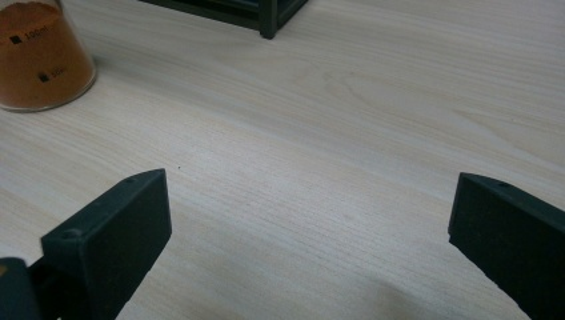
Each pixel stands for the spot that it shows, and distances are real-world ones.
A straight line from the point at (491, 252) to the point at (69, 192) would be eight inches long.
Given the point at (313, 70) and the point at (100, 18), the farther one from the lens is the point at (100, 18).
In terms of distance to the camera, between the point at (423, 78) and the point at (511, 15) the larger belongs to the point at (511, 15).
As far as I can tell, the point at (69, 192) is seven inches from the camera.
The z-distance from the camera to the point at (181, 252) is six inches.
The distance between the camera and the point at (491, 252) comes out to three inches.
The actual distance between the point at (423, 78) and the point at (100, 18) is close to thirteen inches.
